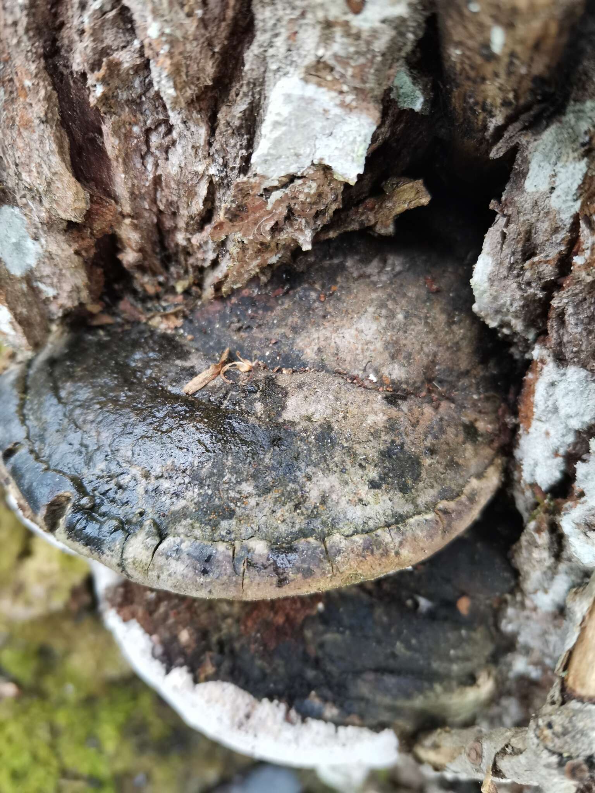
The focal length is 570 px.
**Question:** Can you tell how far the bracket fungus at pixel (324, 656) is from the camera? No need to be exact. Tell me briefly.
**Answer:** 13 centimetres, roughly.

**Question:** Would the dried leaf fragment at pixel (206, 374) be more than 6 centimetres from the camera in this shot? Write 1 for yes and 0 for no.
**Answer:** 1

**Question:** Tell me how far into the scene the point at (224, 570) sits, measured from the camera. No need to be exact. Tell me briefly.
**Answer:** Its depth is about 9 centimetres.

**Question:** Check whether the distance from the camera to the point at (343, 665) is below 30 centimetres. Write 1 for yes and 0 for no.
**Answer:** 1

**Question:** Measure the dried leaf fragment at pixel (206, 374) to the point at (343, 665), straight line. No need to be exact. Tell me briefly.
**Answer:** The distance is about 7 centimetres.

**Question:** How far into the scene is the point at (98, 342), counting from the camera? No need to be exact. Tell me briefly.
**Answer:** Estimated at 12 centimetres.

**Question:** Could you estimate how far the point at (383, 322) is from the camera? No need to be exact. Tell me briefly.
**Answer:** It's roughly 11 centimetres from the lens.

